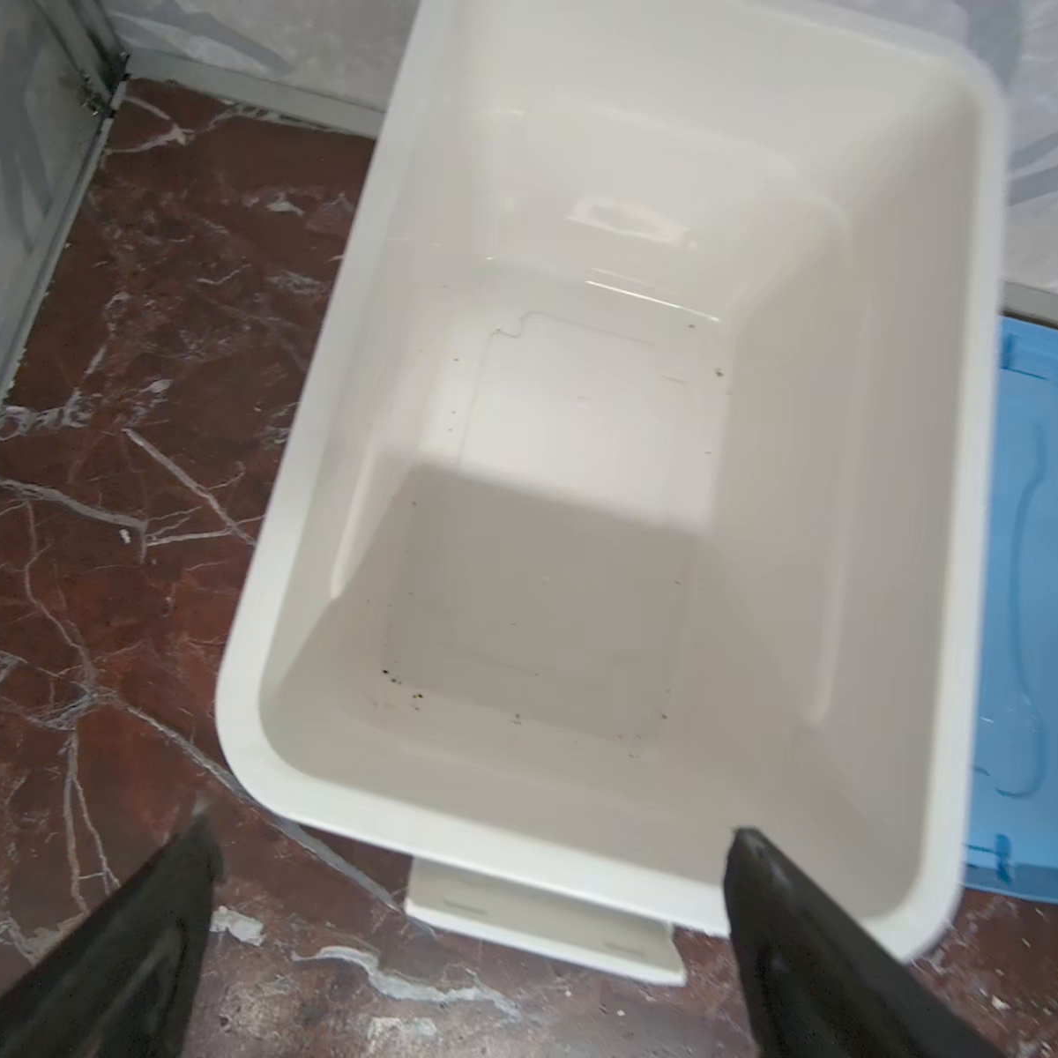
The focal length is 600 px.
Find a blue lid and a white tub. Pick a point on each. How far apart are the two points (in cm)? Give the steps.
Blue lid: at (1056, 769), depth: about 36.1 cm
White tub: at (609, 607), depth: about 36.1 cm
Difference across the image: about 28.7 cm
Depth difference = 36.1 - 36.1 = 0.0 cm
Straight-line distance = sqrt(difference across the image^2 + depth difference^2) = sqrt(28.7^2 + 0.0^2) = 28.7 cm
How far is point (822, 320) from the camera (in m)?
0.305
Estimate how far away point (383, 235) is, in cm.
21.0
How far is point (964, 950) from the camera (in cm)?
34.5
